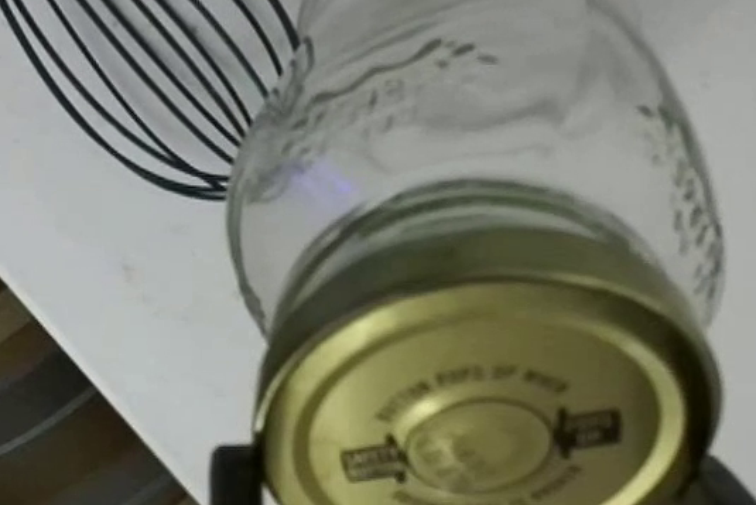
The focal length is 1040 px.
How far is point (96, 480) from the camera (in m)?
0.48
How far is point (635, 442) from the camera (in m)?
0.15
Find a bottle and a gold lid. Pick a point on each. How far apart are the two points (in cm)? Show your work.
Bottle: pixel (474, 225), depth ≈ 14.8 cm
Gold lid: pixel (492, 399), depth ≈ 14.9 cm
Gap across the image ≈ 2.5 cm
Depth gap = 14.9 − 14.8 = 0.1 cm
Distance = √(gap across the image² + depth gap²) = √(2.5² + 0.1²) = 2.5 cm
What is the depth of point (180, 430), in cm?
39.4
